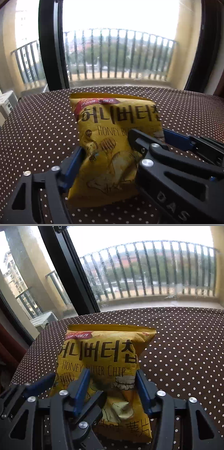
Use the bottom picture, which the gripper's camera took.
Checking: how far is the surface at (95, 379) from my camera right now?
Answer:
10.8cm
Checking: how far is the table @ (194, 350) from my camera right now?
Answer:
14.6cm
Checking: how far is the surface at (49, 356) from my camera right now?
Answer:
24.0cm
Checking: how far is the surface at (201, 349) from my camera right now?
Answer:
14.3cm
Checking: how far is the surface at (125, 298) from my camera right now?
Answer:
47.8cm
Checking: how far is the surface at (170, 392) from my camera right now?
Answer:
11.8cm
